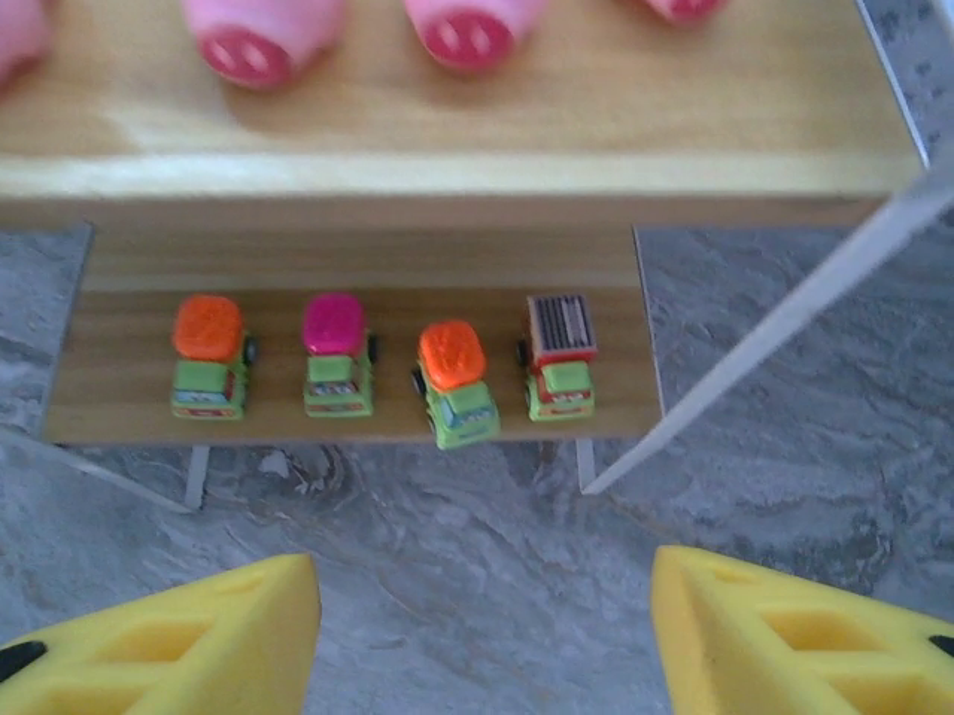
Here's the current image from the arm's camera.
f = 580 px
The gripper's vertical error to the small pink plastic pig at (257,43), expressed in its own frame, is 3 inches up.
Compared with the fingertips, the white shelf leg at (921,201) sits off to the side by 3 inches to the right.
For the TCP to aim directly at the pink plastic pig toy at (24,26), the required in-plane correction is 4 inches to the left and 3 inches up.
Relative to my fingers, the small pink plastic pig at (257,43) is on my left.
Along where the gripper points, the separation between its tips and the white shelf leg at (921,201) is 2 inches.
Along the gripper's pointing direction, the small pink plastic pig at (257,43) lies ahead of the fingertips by 2 inches.
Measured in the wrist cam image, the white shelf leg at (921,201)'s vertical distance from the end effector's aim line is 2 inches up.
